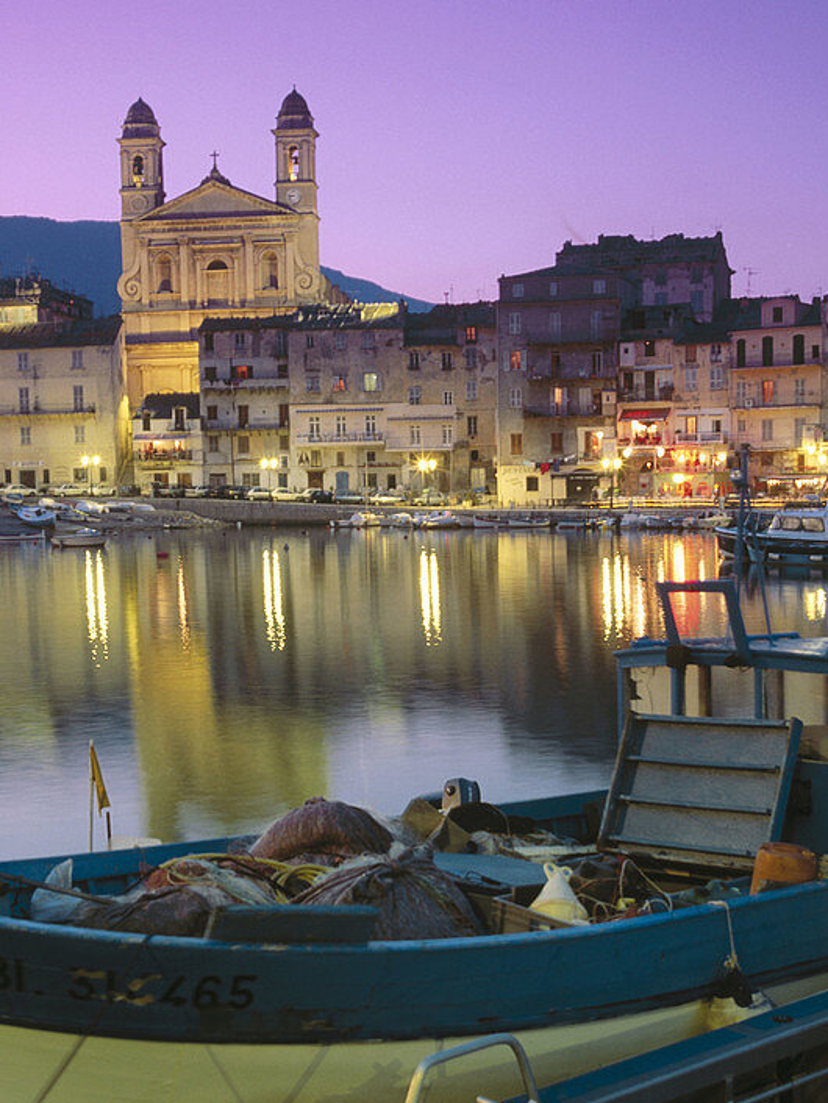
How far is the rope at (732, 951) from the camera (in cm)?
826.6
